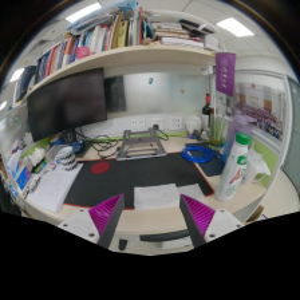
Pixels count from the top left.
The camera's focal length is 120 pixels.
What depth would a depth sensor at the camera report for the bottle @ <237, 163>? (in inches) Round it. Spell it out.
nine inches
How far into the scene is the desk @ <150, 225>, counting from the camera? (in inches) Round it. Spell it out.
ten inches
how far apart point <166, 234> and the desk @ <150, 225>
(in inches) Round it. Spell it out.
two inches
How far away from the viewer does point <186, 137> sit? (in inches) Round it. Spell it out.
twenty-eight inches
